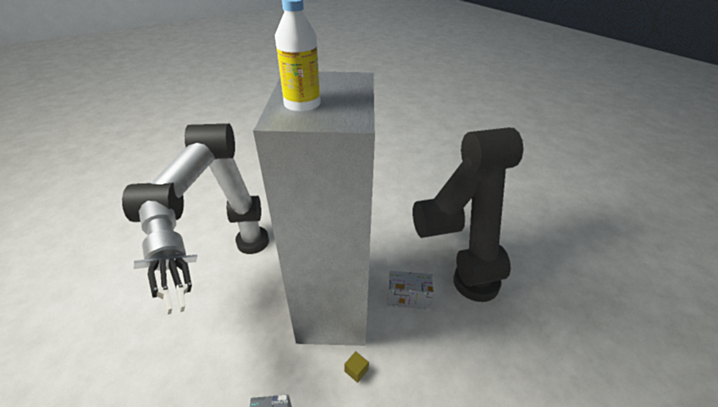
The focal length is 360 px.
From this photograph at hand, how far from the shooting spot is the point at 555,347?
0.960 meters

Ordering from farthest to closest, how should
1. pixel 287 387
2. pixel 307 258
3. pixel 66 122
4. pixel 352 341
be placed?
pixel 66 122
pixel 352 341
pixel 287 387
pixel 307 258

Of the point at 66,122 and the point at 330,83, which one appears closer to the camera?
the point at 330,83

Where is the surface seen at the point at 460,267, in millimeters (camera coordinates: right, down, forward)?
(302, 191, 1074)

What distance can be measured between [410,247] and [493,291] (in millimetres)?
299

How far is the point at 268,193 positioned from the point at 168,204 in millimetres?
255

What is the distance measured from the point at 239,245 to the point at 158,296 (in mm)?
560

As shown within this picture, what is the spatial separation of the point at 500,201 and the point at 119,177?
4.876 feet

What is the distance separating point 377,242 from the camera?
1.244m

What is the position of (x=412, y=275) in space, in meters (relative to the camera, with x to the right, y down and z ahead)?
(0.155, 0.206, 1.036)

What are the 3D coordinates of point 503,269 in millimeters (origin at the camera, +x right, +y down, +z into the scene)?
(405, 184, 1012)

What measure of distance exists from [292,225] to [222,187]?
391 mm

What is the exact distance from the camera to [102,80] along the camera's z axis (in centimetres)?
227.5

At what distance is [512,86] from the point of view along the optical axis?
2.278 meters

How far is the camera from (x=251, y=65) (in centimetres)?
250.7

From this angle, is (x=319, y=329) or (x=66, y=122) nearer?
(x=319, y=329)

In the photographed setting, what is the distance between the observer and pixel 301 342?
3.131 ft

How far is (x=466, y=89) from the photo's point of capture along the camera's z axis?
2.239 m

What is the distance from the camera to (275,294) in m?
1.076

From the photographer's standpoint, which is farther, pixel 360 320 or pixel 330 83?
pixel 360 320

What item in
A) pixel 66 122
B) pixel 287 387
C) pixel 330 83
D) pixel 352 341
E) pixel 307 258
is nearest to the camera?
pixel 330 83

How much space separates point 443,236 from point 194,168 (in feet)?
2.737

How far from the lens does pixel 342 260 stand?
0.736m
